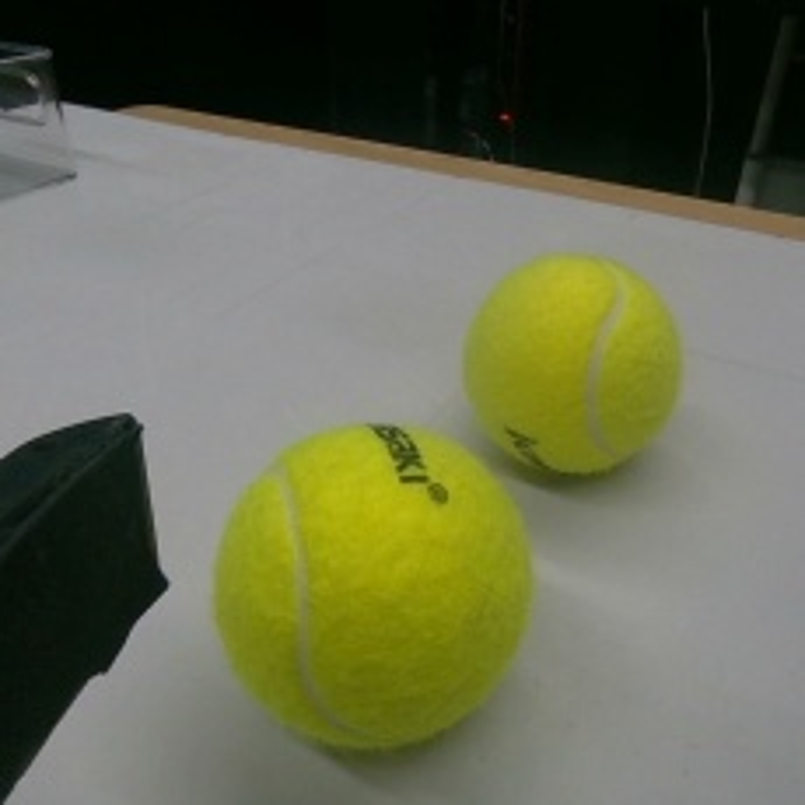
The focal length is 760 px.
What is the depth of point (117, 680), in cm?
17.8
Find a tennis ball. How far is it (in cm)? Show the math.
Pixel: (372, 561)
Edges: (372, 428), (372, 747)
Span in the image = 747 - 428 = 319 px
Physical span ≈ 6.1 cm
Distance from the camera = focal length × physical span / span in the image = 760 × 6.1 / 319 = 14.5 cm
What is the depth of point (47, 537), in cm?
6.8
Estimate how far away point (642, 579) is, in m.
0.21
